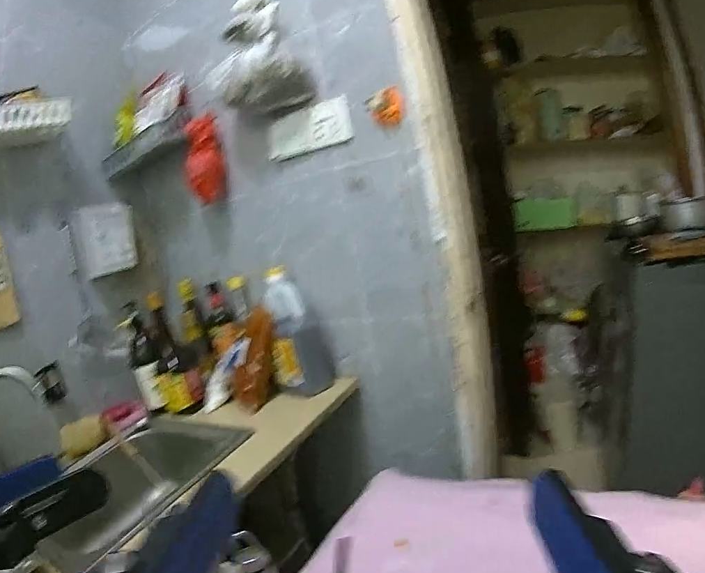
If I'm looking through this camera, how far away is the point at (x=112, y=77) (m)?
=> 0.927 m.
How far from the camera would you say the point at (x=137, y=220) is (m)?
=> 0.995 m.
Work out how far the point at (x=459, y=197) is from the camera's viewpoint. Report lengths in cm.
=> 71.8 cm.
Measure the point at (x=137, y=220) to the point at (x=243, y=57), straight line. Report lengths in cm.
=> 51.4 cm.
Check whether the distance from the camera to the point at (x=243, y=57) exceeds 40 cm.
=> Yes.
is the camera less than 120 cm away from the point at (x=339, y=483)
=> Yes.
